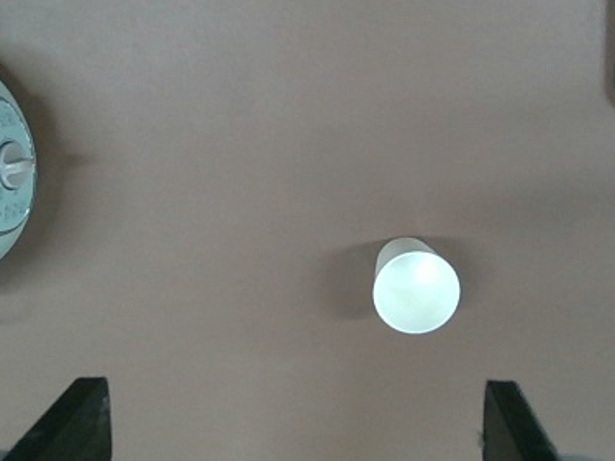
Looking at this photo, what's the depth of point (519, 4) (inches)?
Approximately 22.7 inches.
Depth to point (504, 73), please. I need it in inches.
Approximately 23.4 inches.
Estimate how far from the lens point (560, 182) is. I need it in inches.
Approximately 24.5 inches.
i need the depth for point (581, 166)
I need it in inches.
Approximately 24.3 inches.
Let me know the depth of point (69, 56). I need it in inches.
Approximately 23.7 inches.
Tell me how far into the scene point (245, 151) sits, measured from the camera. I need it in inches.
Approximately 24.5 inches.
